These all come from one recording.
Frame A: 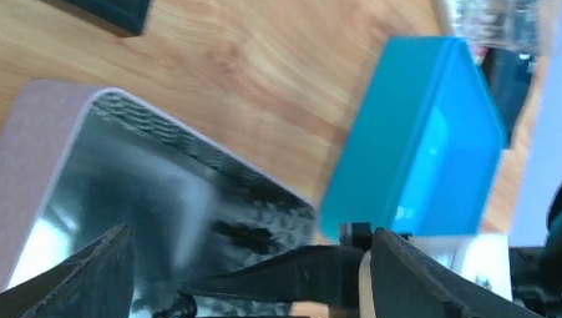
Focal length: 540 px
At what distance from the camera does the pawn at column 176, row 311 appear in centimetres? 27.8cm.
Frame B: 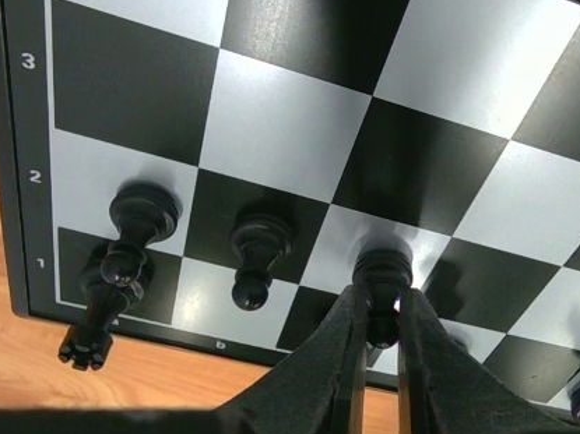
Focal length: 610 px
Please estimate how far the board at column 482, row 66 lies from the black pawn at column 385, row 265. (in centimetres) 5.8cm.
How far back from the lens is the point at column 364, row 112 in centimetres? 12.7cm.
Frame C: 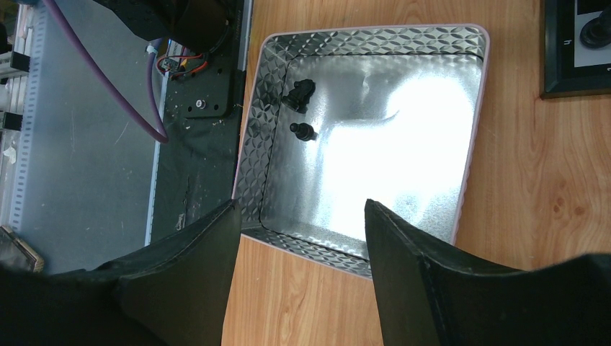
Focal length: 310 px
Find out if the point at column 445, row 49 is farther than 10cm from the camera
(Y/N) Y.
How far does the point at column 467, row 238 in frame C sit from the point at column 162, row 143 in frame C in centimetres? 33.9cm.
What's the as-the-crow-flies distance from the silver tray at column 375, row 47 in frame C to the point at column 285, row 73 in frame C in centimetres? 9.1cm.
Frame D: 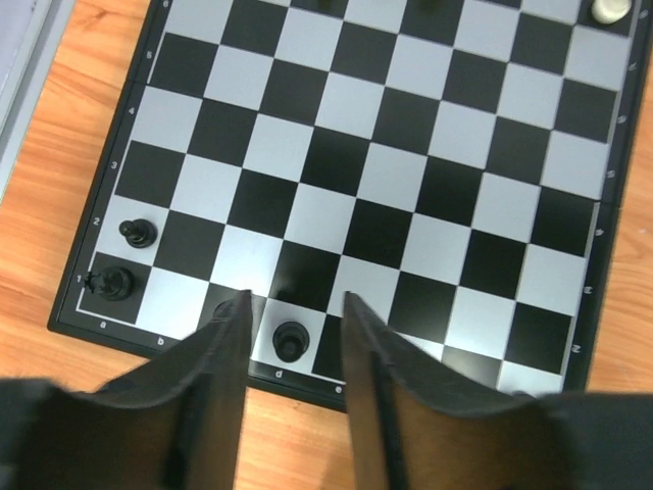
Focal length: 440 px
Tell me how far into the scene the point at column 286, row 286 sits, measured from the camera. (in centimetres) 23.0cm.
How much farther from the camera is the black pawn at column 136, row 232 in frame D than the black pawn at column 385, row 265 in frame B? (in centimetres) 6.1cm.
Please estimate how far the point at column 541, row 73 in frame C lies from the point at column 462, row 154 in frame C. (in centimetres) 7.3cm.
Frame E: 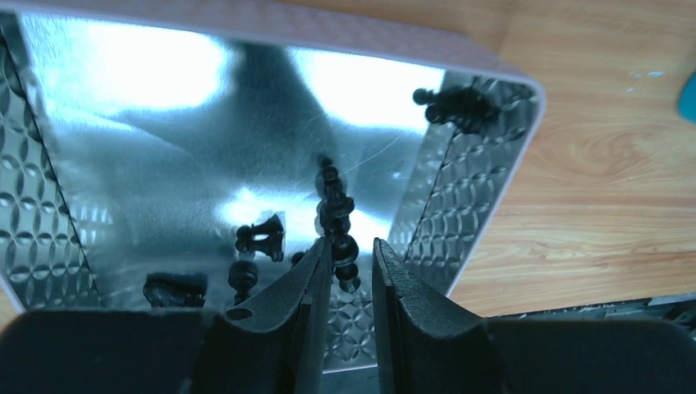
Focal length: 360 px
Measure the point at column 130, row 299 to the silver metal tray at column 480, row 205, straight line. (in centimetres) 19.0cm.
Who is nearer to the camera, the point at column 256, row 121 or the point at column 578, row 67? The point at column 256, row 121.
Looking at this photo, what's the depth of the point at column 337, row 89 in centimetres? 14.7cm.
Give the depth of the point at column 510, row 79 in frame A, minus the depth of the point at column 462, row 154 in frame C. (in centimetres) 41.4cm.
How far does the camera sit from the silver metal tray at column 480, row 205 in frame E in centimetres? 15.3cm.
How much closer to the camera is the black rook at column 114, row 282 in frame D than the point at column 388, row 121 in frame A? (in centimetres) 19.5cm.
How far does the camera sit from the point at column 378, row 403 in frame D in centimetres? 9.0cm.
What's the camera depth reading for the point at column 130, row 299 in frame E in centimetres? 19.4cm.
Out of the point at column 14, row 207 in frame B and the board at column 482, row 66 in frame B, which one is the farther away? The point at column 14, row 207 in frame B.
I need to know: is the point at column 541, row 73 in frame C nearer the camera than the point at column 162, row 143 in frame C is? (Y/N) Y.
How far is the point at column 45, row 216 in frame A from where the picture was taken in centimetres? 23.0cm.
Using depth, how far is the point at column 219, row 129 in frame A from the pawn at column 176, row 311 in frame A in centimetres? 10.5cm.
